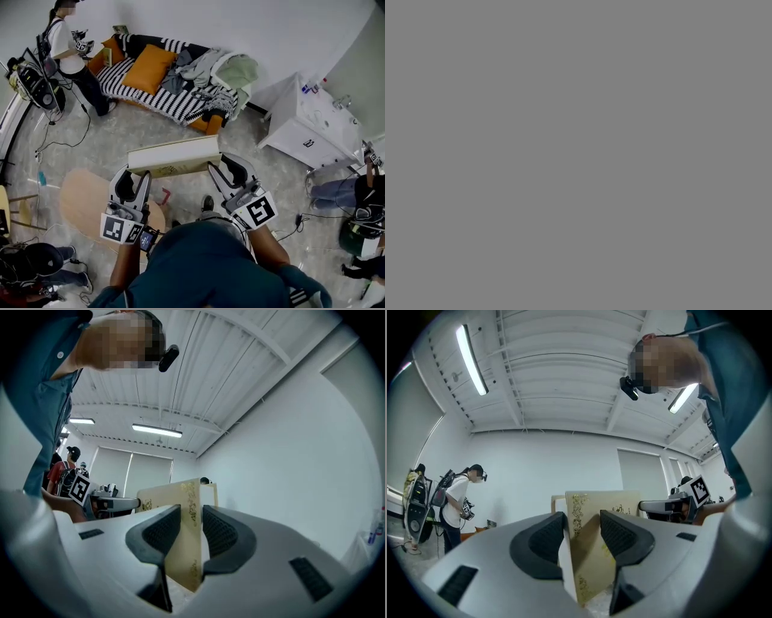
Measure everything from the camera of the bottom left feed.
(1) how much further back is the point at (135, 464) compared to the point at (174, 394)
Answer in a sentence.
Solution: Measured from the camera, the point at (135, 464) sits behind the point at (174, 394) by 6.0 feet.
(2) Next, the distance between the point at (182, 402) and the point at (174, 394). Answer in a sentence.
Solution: The straight-line distance between the point at (182, 402) and the point at (174, 394) is 0.7 feet.
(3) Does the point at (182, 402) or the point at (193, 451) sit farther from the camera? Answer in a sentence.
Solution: Of the point at (182, 402) and the point at (193, 451), the one sitting further away is the point at (193, 451).
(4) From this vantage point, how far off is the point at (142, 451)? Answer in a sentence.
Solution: As far as I can tell, the point at (142, 451) is 10.9 feet from the camera.
